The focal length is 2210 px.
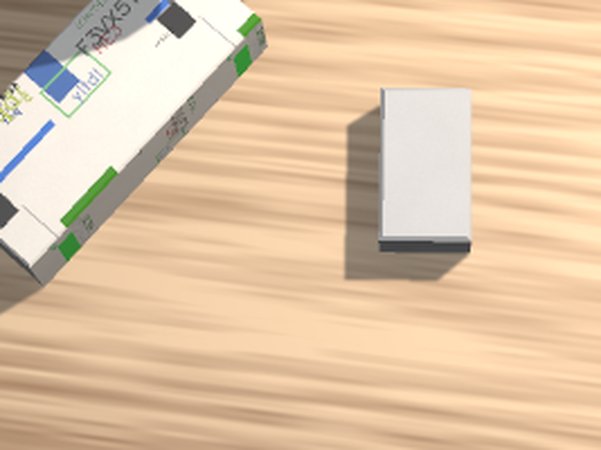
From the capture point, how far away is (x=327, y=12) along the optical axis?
2.262 ft

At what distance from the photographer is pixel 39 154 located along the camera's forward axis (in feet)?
2.15

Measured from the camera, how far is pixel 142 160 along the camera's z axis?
66.4 centimetres

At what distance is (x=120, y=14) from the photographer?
664 mm
